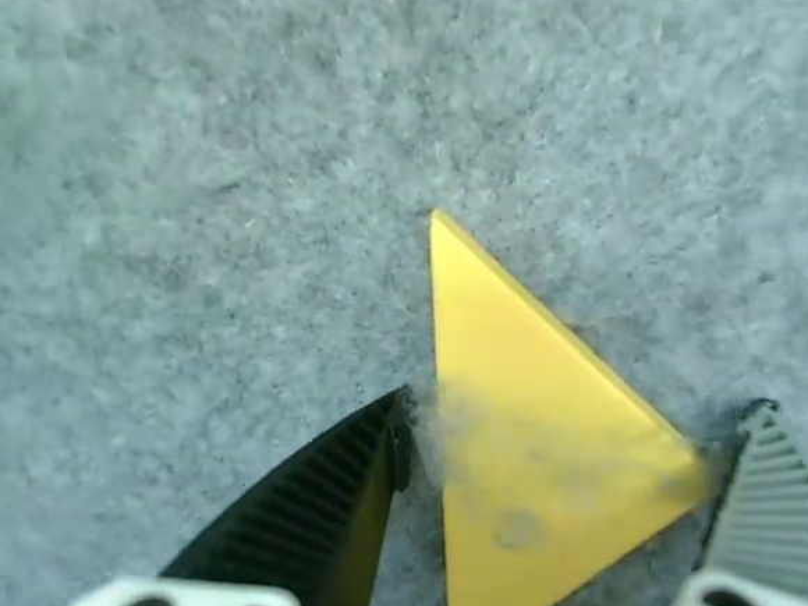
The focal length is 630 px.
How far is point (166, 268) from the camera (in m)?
0.10
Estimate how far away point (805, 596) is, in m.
0.07
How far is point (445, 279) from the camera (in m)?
0.10
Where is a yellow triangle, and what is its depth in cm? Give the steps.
Pixel: (564, 471)
Endpoints: (440, 428), (661, 416)
Size in the image = sqrt((661 - 440)^2 + (428 - 416)^2) = 221 px
Physical size: about 3.6 cm
Depth = focal length * physical size / size in the image = 630 * 3.6 / 221 = 10.3 cm
